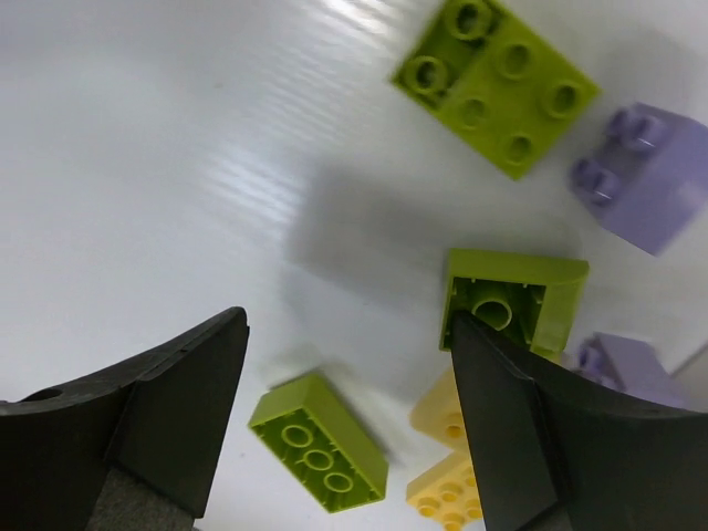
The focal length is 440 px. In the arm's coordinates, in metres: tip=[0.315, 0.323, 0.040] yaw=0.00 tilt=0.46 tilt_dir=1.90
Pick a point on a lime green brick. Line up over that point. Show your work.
Lime green brick: pixel (480, 71)
Where the gripper would land: (359, 285)
Offset right in the image ≈ 0.036 m
Offset up in the image ≈ 0.077 m
Image right, in the arm's axes = (cos(yaw), sin(yaw)) = (cos(0.00), sin(0.00)) = (1.000, 0.000)
Image up, in the arm's axes = (-sin(yaw), cos(yaw)) = (0.000, 1.000)
Move = offset right × image right + offset up × image up = 0.036 × (1.000, 0.000) + 0.077 × (0.000, 1.000) = (0.036, 0.077) m
Target = tip + move = (0.315, 0.323) + (0.036, 0.077) = (0.351, 0.400) m
Length of the move = √(0.036² + 0.077²) = 0.085 m
Already lined up (within 0.02 m)? 0.085 ≥ 0.02, so no
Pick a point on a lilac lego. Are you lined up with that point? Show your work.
Lilac lego: pixel (621, 364)
Where the gripper would land: (359, 285)
Offset right in the image ≈ 0.094 m
Offset up in the image ≈ -0.015 m
Image right, in the arm's axes = (cos(yaw), sin(yaw)) = (cos(0.00), sin(0.00)) = (1.000, 0.000)
Image up, in the arm's axes = (-sin(yaw), cos(yaw)) = (0.000, 1.000)
Move = offset right × image right + offset up × image up = 0.094 × (1.000, 0.000) + (-0.015) × (0.000, 1.000) = (0.094, -0.015) m
Target = tip + move = (0.315, 0.323) + (0.094, -0.015) = (0.409, 0.308) m
Length of the move = √(0.094² + (-0.015)²) = 0.095 m
Lined up (within 0.02 m)? 0.095 ≥ 0.02, so no
